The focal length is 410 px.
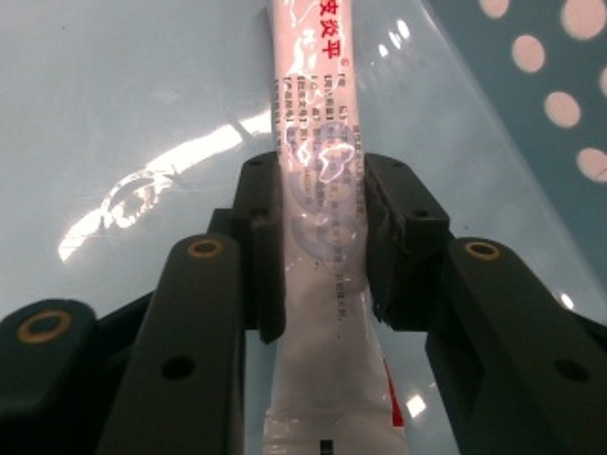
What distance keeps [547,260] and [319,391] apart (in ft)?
0.24

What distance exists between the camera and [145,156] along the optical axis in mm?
107

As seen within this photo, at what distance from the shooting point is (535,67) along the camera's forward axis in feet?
0.31

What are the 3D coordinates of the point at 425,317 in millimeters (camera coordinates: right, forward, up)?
(25, 85, -19)

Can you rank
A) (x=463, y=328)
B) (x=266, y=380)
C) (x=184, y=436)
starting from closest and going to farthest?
1. (x=184, y=436)
2. (x=463, y=328)
3. (x=266, y=380)

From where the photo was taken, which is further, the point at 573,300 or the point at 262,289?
the point at 573,300

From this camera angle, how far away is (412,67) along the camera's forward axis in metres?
0.11

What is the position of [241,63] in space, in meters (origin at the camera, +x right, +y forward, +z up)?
(-0.017, 0.109, 0.044)

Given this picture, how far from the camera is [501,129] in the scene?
11.4 cm

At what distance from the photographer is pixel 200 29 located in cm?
10.9

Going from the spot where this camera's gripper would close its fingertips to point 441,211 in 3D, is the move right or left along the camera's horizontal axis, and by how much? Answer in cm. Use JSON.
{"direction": "right", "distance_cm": 2.4}

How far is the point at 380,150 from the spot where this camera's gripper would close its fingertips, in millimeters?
25

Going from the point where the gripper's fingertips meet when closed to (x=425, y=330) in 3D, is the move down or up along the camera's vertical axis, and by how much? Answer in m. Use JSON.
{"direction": "down", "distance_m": 0.026}

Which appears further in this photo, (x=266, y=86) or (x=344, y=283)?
(x=266, y=86)

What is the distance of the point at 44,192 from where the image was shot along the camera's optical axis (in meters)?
0.10

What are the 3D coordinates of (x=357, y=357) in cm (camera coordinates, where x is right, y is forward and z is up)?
(1.1, 8.8, -2.8)

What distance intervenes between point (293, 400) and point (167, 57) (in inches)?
3.58

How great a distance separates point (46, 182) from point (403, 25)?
4.11 inches

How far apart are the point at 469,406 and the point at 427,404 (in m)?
0.05

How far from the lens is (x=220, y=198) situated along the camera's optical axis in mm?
109

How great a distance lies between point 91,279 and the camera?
0.348 ft

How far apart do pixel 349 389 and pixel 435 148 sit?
6.7 cm

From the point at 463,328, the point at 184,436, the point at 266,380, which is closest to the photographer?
the point at 184,436

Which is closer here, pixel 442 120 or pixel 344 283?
pixel 344 283

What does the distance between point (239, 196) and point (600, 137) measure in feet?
0.26

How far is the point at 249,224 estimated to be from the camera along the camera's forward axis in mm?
76

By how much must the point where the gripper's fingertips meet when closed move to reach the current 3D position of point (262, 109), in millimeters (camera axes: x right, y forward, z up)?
(-13, 2, 27)
